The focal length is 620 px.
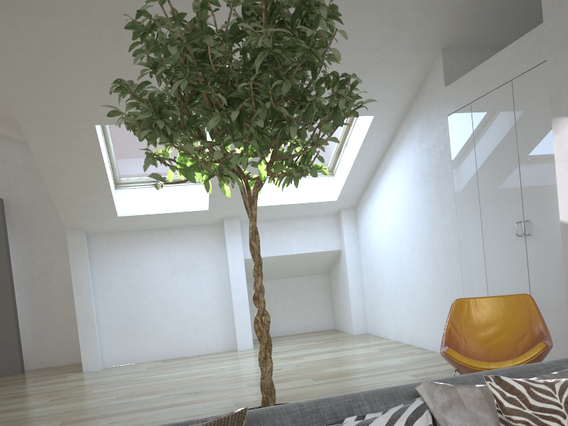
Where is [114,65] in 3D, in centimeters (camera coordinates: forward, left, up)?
(532, 134, 116)

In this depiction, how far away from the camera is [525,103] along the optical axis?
4394mm

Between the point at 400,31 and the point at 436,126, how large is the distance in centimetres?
96

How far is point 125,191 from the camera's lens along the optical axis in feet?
25.1

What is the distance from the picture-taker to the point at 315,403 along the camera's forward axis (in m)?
1.66

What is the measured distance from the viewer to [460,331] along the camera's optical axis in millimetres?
3886

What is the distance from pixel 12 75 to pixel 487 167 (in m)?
3.83

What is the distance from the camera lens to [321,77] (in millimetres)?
1934

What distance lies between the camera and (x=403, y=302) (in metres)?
6.94

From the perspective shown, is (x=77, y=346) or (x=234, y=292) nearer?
(x=234, y=292)

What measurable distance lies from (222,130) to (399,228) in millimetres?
5084

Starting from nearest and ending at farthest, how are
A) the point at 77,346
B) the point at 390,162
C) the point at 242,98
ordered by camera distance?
the point at 242,98 < the point at 390,162 < the point at 77,346

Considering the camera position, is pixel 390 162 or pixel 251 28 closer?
pixel 251 28

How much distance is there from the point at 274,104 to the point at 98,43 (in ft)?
11.9

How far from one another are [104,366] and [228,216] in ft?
7.94

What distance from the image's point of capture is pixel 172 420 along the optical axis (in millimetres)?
4524

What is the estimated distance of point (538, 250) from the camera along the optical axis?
170 inches

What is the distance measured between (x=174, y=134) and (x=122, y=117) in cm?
17

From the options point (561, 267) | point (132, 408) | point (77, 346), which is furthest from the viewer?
point (77, 346)

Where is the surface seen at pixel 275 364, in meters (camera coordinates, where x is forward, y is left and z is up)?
(6.55, 0.10, -1.61)

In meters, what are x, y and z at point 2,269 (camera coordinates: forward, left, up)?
(8.20, 3.52, -0.73)

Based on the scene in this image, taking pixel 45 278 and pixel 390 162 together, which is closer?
pixel 390 162

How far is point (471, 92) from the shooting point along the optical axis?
5170mm
